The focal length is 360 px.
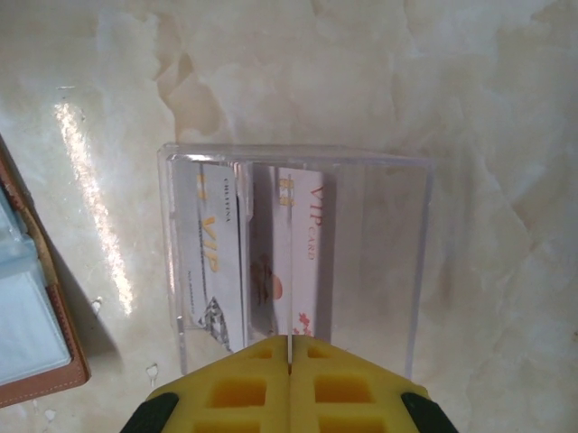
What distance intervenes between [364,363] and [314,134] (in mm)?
133

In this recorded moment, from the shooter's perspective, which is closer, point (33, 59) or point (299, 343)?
point (299, 343)

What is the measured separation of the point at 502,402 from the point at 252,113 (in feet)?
0.782

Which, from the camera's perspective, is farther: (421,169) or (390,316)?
(390,316)

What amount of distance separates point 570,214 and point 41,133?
0.289 metres

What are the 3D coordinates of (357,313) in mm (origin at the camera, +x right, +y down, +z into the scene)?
(40, 55, 209)

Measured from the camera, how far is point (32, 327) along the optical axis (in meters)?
0.185

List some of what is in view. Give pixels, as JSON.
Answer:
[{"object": "clear tray", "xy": [384, 271]}]

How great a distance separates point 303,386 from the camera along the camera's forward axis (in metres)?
0.066

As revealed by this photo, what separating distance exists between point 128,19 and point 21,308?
0.157 metres

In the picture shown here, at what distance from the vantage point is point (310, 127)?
0.183m

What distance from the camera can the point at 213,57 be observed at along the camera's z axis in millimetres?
174

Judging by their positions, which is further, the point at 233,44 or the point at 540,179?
the point at 540,179

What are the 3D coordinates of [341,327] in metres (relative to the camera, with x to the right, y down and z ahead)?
(0.031, 0.064, 0.211)

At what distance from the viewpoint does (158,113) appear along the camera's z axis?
0.179 meters

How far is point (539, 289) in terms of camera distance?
0.209 metres

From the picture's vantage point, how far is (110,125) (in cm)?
18.0

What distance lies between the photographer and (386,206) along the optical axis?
0.194m
